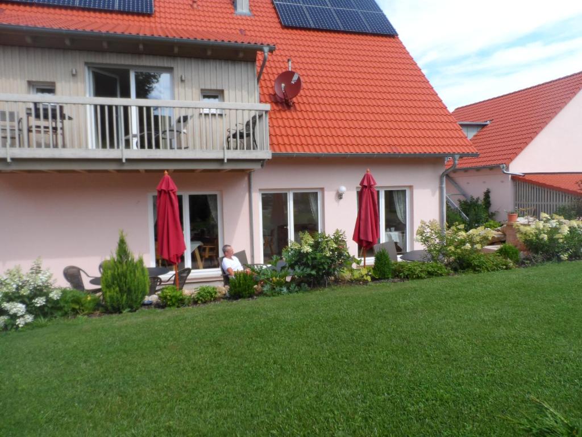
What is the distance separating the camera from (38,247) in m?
9.81

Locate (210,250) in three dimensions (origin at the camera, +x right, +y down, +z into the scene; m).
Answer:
(-1.95, 0.77, 11.05)

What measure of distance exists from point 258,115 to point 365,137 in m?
3.13

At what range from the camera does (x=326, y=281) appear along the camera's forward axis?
926cm

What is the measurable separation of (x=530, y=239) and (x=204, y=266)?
26.9 feet

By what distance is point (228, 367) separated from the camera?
5219mm

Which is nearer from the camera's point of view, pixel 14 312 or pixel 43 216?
pixel 14 312

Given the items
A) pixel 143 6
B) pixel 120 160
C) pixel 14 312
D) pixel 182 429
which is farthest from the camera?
pixel 143 6

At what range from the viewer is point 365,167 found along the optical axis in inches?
466

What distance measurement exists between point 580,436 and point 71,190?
32.1 feet

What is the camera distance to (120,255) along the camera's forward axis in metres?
8.02

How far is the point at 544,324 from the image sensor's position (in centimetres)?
632

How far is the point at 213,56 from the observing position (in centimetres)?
1075

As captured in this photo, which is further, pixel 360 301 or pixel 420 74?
pixel 420 74

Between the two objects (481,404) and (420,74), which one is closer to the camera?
(481,404)

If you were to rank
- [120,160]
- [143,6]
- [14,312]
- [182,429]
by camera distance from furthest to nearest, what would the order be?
[143,6]
[120,160]
[14,312]
[182,429]

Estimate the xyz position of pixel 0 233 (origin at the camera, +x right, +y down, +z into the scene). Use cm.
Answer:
(-606, 30, 961)

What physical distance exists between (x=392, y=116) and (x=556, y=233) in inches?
202

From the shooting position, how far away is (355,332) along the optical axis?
6215 millimetres

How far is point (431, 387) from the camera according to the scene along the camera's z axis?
15.0ft

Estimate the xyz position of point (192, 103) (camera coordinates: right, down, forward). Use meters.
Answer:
(-2.02, -2.37, 9.47)

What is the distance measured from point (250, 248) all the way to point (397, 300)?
14.6 ft

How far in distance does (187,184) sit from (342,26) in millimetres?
7826
